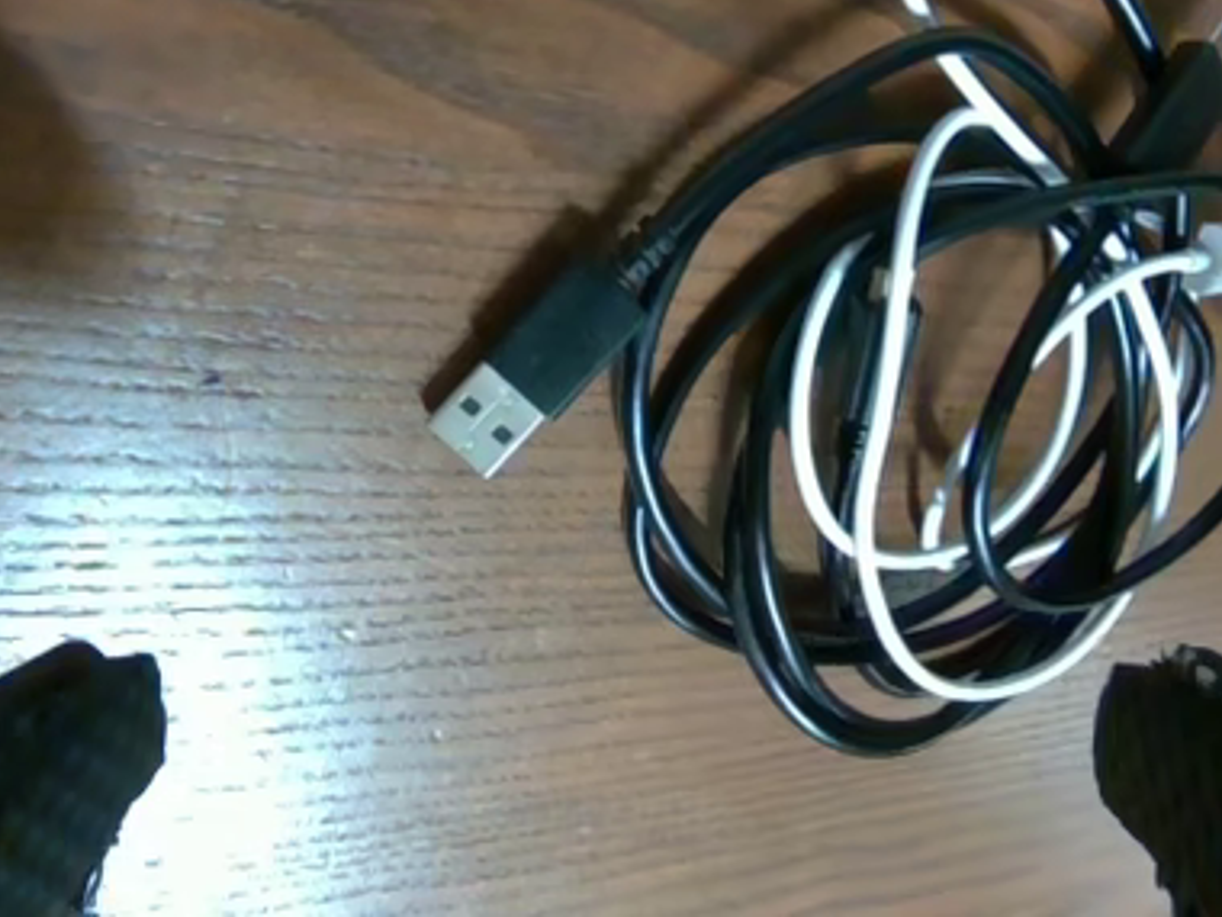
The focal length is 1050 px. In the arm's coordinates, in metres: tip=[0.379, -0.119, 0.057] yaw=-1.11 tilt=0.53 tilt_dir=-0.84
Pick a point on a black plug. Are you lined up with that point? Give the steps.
Black plug: at (541, 371)
Going straight down, the gripper lands at: (401, 441)
Gap right in the picture ≈ 0.019 m
Gap up in the picture ≈ 0.011 m
Picture right, in the arm's axes = (cos(yaw), sin(yaw)) = (cos(-1.11), sin(-1.11)) = (0.445, -0.896)
Picture up, in the arm's axes = (-sin(yaw), cos(yaw)) = (0.896, 0.445)
Move = gap right × picture right + gap up × picture up = 0.019 × (0.445, -0.896) + 0.011 × (0.896, 0.445) = (0.018, -0.012) m
Target = tip + move = (0.379, -0.119) + (0.018, -0.012) = (0.397, -0.131) m
Length of the move = √(0.018² + (-0.012)²) = 0.022 m
Lined up (within 0.02 m)? 0.022 ≥ 0.02, so no
